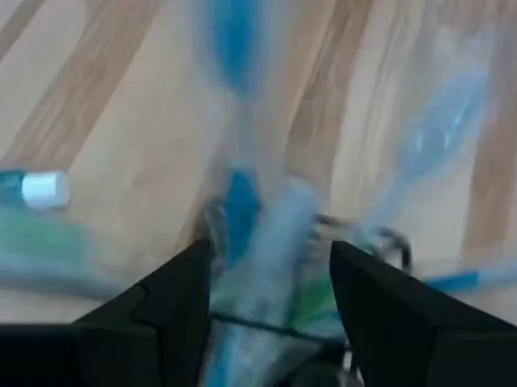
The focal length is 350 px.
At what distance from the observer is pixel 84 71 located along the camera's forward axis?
0.25 meters

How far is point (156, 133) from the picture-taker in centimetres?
24.3

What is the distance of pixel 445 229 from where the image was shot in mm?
239

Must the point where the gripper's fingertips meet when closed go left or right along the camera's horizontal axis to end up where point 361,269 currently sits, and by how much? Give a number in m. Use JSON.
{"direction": "right", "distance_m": 0.020}

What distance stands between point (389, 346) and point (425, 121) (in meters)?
0.23

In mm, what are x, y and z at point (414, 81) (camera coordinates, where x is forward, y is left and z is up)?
(279, -122, 88)

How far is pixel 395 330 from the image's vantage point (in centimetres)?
7.1

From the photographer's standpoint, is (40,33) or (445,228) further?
(40,33)

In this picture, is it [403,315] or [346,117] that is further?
[346,117]

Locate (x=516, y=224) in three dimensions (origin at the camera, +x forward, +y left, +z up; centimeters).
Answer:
(24.5, -17.5, -2.1)

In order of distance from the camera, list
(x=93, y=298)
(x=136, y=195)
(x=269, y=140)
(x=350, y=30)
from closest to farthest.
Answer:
(x=93, y=298) → (x=136, y=195) → (x=269, y=140) → (x=350, y=30)

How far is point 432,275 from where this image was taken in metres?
0.23

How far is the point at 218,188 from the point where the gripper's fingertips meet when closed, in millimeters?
130

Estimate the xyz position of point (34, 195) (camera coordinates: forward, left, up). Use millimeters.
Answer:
(200, 134, -1)

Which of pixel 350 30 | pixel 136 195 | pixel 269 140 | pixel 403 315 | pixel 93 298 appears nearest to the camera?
pixel 403 315

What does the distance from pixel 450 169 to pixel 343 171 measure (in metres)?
0.08

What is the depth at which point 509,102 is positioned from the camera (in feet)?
0.92

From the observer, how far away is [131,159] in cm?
23.4

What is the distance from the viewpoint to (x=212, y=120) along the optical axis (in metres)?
0.25

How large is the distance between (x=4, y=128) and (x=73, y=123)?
0.153 ft

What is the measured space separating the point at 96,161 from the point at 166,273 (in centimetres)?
18.1

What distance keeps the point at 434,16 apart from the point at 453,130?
0.11m

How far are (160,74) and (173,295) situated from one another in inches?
8.93

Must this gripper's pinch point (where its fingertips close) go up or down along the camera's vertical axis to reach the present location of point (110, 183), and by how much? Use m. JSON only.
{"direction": "up", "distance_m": 0.026}

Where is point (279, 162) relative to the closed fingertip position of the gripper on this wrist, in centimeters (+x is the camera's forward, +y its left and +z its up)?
(13.5, -1.0, 4.0)

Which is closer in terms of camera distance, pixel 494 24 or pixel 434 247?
pixel 434 247

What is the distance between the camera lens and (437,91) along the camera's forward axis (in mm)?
277
